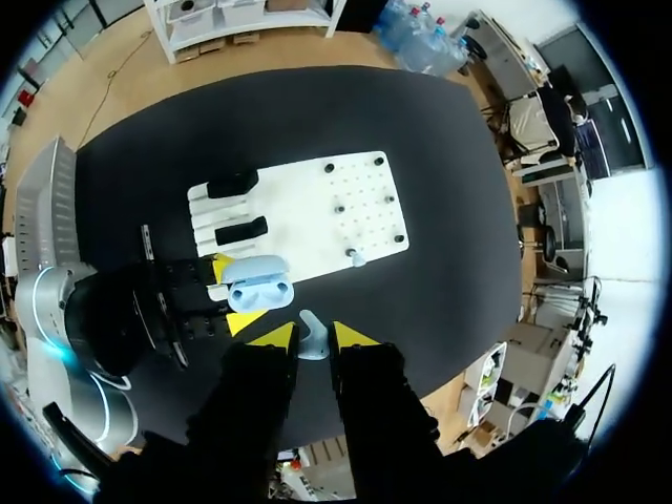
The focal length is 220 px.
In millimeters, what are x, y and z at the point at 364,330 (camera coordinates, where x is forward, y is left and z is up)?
(318, -64, -130)

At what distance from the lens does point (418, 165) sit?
0.34 m

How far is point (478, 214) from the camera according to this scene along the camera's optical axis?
1.231ft

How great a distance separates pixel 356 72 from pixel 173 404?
68.1 centimetres

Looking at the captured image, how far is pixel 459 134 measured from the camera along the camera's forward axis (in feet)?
1.22

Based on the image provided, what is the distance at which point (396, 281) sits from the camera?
1.081 ft

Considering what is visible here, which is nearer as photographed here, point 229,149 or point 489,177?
point 229,149

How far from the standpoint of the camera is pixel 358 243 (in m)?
0.31

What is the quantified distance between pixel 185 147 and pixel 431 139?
1.384ft

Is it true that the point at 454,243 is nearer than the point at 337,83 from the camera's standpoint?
No

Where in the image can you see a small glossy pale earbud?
(312,338)

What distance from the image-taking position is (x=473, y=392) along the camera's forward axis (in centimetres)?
108.7

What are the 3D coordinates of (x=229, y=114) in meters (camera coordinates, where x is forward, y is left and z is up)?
(0.273, 0.141, 0.197)

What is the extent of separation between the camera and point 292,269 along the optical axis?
288mm

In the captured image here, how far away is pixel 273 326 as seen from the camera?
28.8 centimetres

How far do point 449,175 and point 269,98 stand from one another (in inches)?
13.69

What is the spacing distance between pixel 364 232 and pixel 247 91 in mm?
291

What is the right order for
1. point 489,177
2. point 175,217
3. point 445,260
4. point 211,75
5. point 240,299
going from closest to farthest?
1. point 240,299
2. point 175,217
3. point 445,260
4. point 489,177
5. point 211,75
